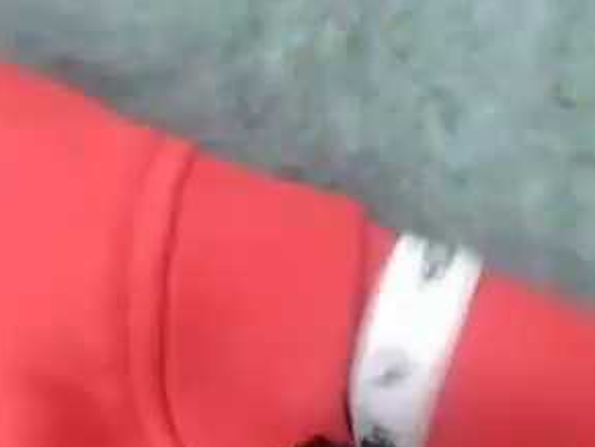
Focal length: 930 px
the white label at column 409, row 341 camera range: 12 centimetres
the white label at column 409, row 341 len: 3 centimetres
